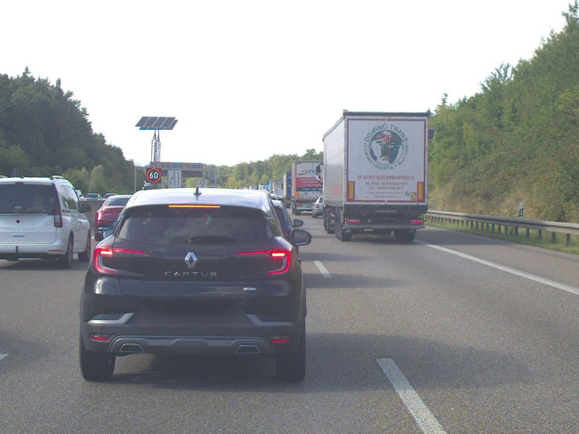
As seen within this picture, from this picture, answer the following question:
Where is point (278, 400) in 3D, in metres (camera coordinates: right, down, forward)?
(-0.08, 1.35, 9.57)

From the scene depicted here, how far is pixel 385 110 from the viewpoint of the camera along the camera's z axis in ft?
126

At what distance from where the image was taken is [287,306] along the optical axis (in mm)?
9496

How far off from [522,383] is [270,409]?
2494 mm

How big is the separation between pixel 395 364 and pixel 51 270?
14.3 m

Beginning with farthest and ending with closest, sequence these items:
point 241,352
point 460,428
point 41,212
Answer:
point 41,212 > point 241,352 > point 460,428

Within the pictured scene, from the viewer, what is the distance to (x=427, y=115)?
1518 inches

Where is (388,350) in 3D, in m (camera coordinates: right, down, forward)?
(0.98, 1.30, 12.64)

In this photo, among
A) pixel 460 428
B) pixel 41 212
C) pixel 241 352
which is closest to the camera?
pixel 460 428

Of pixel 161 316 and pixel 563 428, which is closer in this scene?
pixel 563 428

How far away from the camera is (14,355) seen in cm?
1203

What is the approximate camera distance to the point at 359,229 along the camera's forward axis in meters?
41.1

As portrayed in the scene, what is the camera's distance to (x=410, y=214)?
4104cm

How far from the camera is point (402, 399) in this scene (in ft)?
31.7

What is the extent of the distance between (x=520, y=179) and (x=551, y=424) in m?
59.5

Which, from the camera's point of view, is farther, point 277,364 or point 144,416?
point 277,364

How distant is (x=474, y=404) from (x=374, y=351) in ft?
10.6

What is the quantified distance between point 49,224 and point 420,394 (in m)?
16.0

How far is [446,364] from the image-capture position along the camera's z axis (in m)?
11.6

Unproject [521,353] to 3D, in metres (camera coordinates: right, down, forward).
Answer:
(2.28, 1.33, 12.64)

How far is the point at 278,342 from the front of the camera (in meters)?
9.53

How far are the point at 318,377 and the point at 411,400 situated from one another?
1.36 m

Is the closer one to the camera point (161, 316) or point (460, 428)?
point (460, 428)
